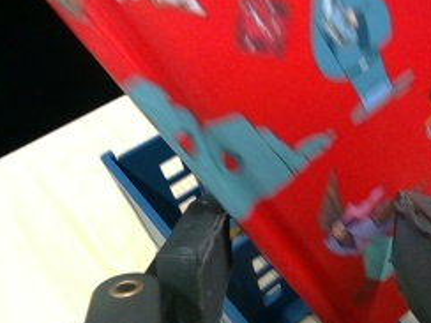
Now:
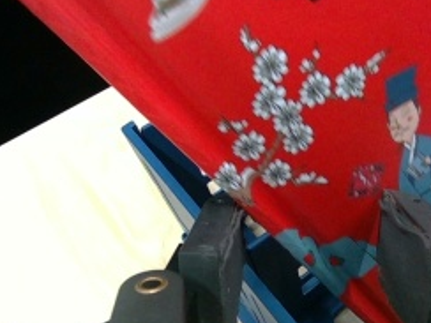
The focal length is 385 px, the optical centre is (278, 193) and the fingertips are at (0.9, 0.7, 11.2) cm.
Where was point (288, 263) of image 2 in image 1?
[250, 274]
